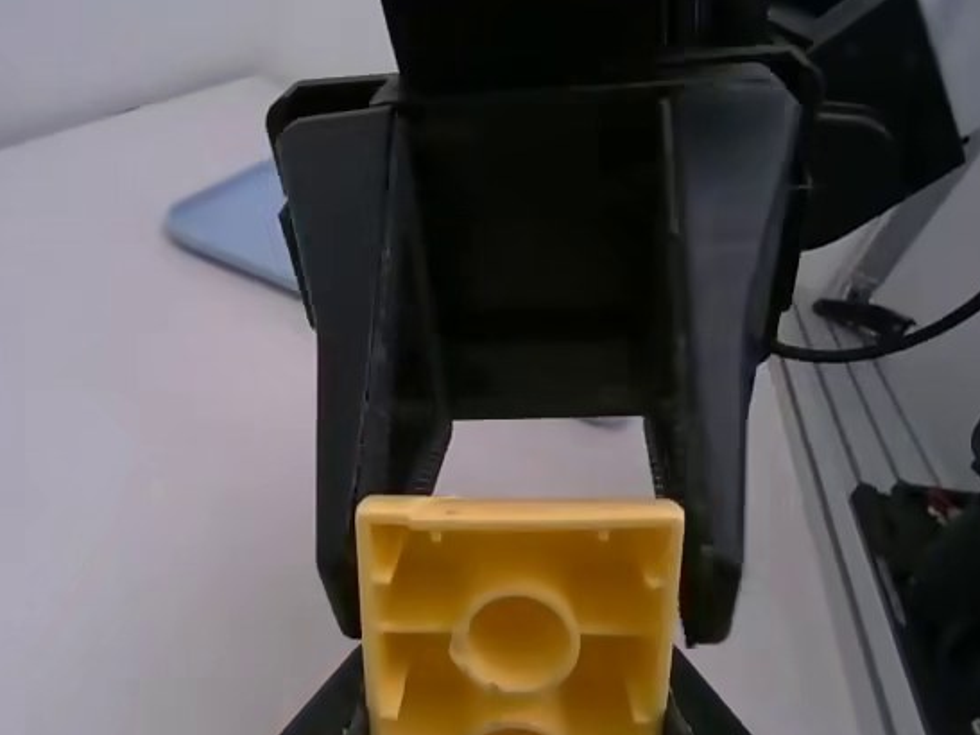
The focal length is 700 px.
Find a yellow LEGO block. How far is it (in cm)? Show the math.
Pixel: (513, 705)
Edges: (364, 673), (669, 673)
Apparent span = 669 − 364 = 305 px
Actual span ≈ 3.2 cm
Distance from the camera = focal length × actual span / apparent span = 700 × 3.2 / 305 = 7.3 cm
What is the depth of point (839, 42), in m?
0.18
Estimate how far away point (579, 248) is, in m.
0.13
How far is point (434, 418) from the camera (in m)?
0.13
